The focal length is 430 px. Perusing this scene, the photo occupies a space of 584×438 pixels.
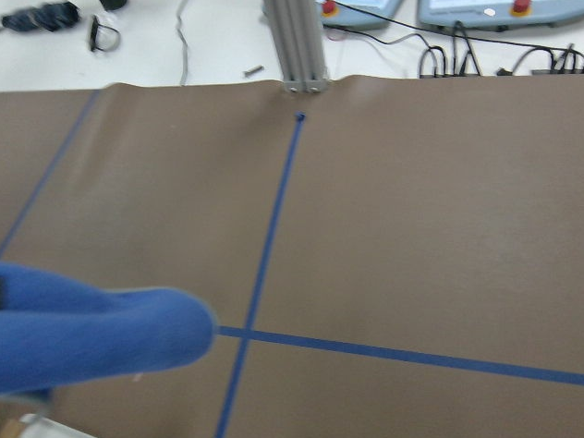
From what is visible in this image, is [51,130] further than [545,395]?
Yes

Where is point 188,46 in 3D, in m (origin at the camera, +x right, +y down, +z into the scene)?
(-0.234, -0.392, 0.972)

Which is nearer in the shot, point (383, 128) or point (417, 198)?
point (417, 198)

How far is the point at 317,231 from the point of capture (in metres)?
0.524

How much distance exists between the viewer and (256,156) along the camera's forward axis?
610mm

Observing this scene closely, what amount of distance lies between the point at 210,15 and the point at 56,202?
62.1 centimetres

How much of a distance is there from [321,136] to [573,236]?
32.8 cm

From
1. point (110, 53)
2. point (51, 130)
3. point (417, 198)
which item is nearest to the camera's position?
point (417, 198)

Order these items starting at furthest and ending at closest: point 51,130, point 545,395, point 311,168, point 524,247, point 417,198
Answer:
1. point 51,130
2. point 311,168
3. point 417,198
4. point 524,247
5. point 545,395

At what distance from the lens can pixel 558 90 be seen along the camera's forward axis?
560 millimetres

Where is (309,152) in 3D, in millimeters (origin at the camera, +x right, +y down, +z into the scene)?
(24, -92, 592)

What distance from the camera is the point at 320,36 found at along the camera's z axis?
57.7cm

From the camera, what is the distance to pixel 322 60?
606 mm

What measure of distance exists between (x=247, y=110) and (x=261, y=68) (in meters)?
0.255

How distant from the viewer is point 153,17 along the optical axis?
3.528 feet

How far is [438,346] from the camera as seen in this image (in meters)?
0.426

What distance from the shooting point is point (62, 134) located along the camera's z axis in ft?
2.394

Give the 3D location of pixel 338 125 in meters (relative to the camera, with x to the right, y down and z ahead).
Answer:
(0.066, -0.134, 0.608)

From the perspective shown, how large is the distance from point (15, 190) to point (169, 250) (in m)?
0.320

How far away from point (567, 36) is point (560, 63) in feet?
0.427

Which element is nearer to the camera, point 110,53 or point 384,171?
point 384,171

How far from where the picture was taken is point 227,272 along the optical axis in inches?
20.47

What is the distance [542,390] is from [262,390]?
264mm
